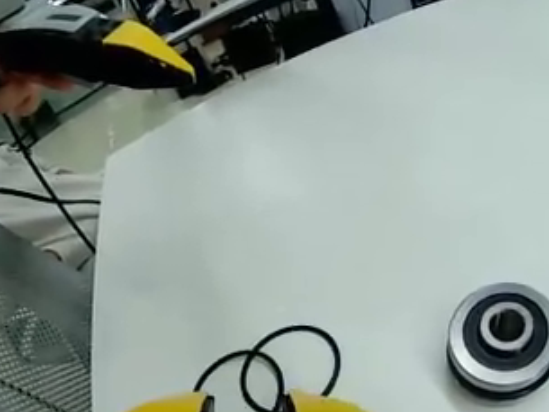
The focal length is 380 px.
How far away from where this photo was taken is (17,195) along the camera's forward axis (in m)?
0.657

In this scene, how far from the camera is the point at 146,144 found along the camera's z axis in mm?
480

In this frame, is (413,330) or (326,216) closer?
(413,330)

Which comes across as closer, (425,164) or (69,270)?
(425,164)

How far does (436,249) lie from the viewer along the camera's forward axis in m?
0.169

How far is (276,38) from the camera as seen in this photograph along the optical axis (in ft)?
8.974

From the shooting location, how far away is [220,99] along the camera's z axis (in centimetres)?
51.1

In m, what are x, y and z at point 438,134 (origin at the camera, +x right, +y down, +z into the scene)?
(0.114, -0.050, 0.245)

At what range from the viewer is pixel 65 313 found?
22.6 centimetres

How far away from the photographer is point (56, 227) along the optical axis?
718mm

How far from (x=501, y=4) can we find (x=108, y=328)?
0.670 metres

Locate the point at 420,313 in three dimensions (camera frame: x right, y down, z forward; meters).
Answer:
(0.061, 0.044, 0.145)

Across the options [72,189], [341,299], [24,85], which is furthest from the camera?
[72,189]

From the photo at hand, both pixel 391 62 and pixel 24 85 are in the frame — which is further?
pixel 391 62

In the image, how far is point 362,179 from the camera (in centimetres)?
23.7

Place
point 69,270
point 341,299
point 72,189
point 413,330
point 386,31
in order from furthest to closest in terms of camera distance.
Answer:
point 72,189, point 386,31, point 69,270, point 341,299, point 413,330

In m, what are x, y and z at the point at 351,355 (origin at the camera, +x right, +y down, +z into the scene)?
(0.032, 0.059, 0.142)

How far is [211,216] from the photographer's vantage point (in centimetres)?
26.8

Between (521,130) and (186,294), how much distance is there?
0.238 metres

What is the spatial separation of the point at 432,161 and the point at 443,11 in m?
0.443

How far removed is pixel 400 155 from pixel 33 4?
0.810 feet

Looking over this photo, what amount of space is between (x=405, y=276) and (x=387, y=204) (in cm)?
5.5

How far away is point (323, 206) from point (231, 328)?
0.094 meters
